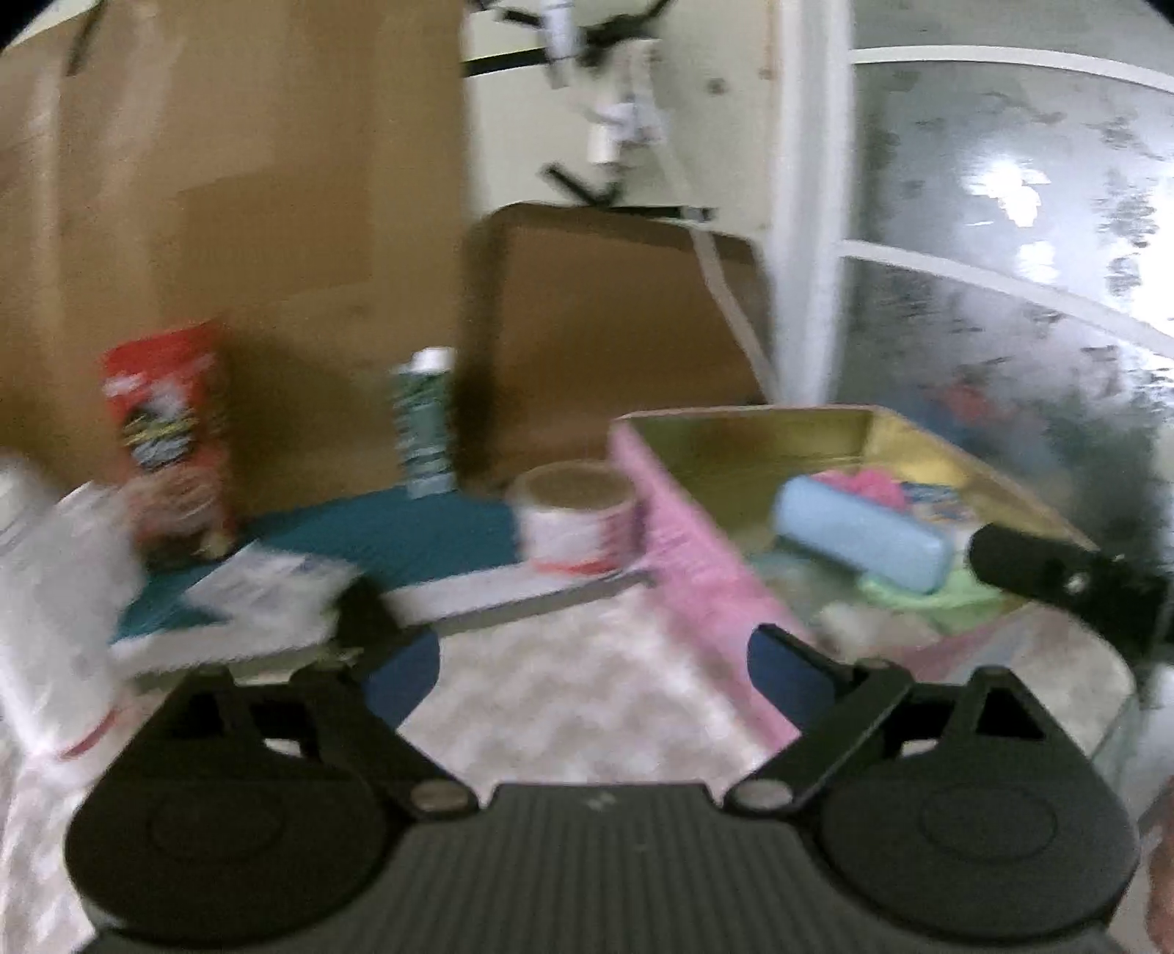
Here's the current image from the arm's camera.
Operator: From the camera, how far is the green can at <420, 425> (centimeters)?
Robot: About 45.8 centimeters
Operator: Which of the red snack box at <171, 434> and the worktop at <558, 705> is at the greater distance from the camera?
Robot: The red snack box
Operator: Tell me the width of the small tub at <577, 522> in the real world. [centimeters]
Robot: About 8.1 centimeters
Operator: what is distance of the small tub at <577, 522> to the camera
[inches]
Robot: About 13.4 inches
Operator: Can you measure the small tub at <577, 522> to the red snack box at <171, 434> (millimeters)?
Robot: About 315 millimeters
